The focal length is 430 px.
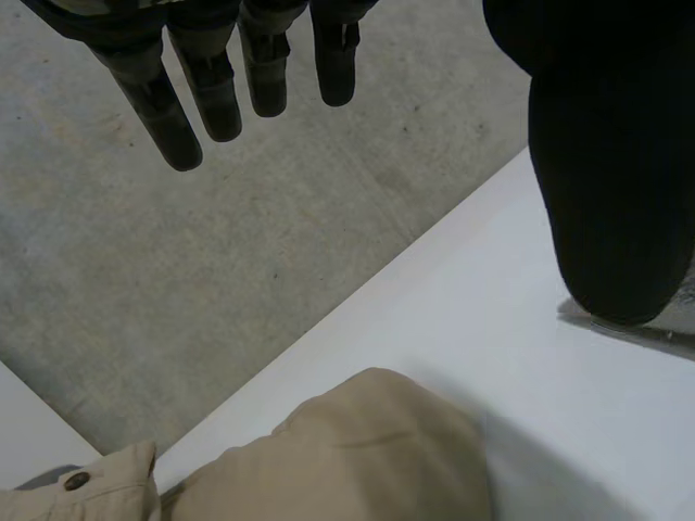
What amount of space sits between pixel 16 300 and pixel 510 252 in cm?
64.1

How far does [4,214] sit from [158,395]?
1.067ft

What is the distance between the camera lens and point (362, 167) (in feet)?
2.214

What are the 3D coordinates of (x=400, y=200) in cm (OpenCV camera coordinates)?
(8.4, -10.4, 69.4)

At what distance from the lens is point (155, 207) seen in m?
0.611

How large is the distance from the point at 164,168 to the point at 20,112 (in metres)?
0.191

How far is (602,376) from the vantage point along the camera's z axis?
22.5cm

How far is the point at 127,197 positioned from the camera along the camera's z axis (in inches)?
23.69

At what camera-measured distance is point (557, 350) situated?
264 mm

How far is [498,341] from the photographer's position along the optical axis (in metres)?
0.310

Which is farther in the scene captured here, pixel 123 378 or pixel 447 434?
pixel 123 378

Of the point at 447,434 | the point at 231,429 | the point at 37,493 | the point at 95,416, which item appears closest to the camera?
the point at 447,434

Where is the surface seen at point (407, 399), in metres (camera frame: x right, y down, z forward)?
(0.038, 0.087, 0.274)

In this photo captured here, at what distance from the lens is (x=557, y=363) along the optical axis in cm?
25.4

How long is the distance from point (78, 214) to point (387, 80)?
0.497 meters

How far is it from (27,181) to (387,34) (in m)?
0.562

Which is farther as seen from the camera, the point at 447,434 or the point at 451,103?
the point at 451,103

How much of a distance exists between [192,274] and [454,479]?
51.5 cm

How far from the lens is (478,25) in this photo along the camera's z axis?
2.289 feet

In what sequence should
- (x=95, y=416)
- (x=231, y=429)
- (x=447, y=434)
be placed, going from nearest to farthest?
(x=447, y=434) < (x=231, y=429) < (x=95, y=416)

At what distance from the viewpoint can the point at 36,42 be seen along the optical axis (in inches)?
22.09

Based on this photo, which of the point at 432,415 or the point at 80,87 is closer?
the point at 432,415

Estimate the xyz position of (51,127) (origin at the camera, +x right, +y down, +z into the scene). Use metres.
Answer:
(-0.403, -0.186, 0.573)
